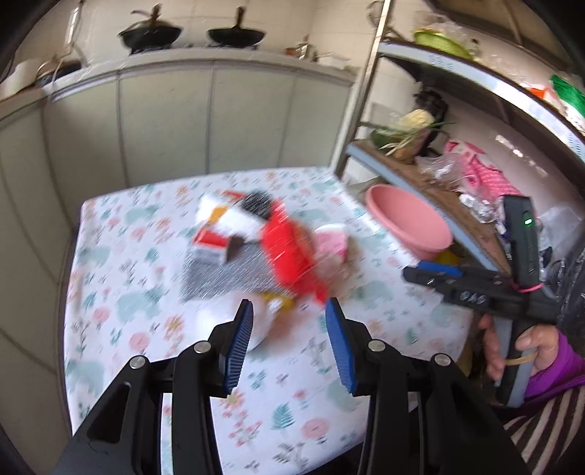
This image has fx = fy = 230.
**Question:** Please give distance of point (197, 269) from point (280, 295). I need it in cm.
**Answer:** 9.7

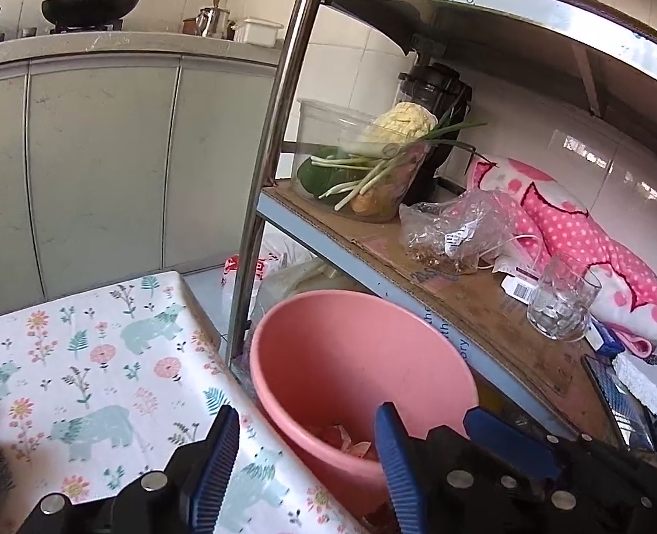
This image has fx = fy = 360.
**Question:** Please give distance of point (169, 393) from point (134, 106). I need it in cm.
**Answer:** 79.6

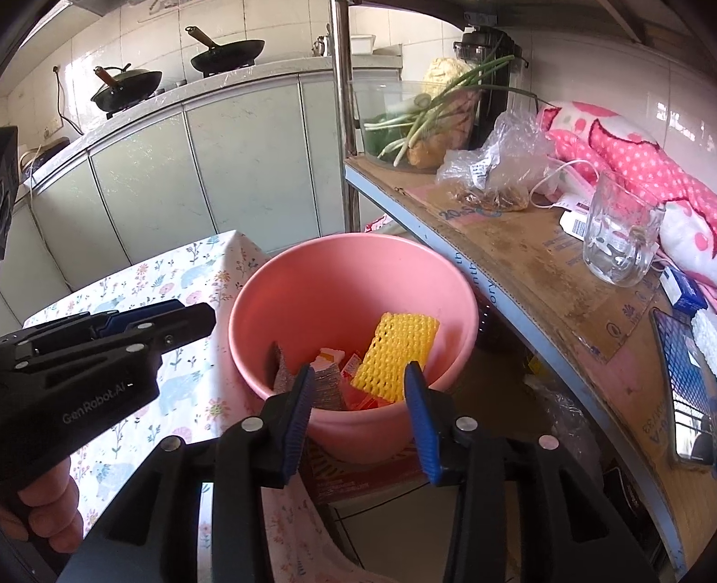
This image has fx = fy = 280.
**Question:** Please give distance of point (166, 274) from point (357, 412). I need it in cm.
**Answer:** 31.5

